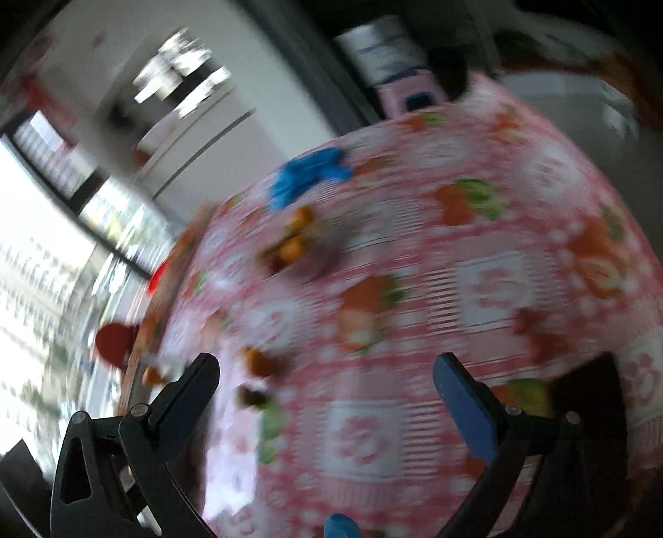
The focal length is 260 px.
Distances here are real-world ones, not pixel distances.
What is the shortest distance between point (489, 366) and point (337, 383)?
0.442ft

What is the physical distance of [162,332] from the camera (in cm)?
47.0

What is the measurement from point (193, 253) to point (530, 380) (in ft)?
2.243

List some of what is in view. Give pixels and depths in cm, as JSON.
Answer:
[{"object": "bowl", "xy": [296, 244], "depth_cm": 30.2}]

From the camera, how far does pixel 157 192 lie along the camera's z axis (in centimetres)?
147.8

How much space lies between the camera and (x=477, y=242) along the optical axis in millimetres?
218

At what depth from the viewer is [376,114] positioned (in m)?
1.026

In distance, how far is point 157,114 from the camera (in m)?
1.283

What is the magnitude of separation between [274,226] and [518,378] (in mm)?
408

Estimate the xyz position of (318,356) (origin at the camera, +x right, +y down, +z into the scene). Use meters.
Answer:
(-0.007, 0.074, 0.248)

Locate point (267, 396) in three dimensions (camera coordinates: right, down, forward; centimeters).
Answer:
(-6.3, 12.4, 25.3)

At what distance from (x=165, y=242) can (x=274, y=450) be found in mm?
2133

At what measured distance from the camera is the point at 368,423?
0.612 feet

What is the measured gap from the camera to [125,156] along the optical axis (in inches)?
50.85

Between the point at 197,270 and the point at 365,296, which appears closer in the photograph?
the point at 365,296

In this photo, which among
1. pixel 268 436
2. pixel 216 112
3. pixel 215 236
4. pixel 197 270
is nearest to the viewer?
pixel 268 436

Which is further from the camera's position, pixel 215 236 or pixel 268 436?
pixel 215 236

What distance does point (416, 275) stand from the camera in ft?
0.785
